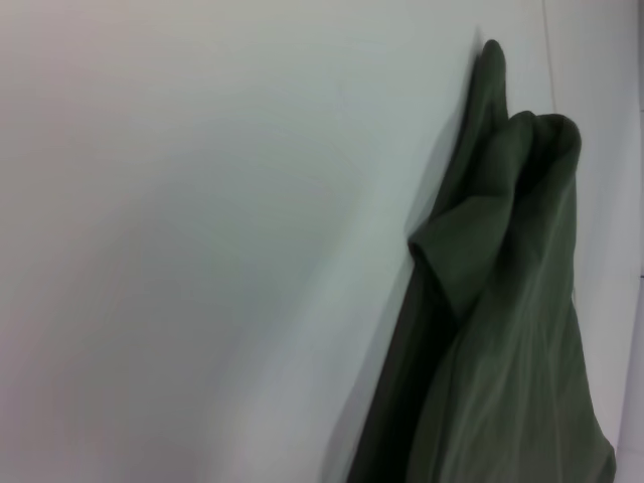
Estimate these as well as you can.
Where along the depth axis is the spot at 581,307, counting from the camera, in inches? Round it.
Estimated at 23 in.
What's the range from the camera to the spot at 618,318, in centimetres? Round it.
Maybe 89 cm.
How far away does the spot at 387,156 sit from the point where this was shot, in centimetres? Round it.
Looks like 21 cm.
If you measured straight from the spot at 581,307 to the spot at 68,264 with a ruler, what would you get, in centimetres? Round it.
Roughly 57 cm.
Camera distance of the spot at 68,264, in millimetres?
102 mm, roughly.
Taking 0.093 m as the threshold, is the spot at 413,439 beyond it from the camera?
yes
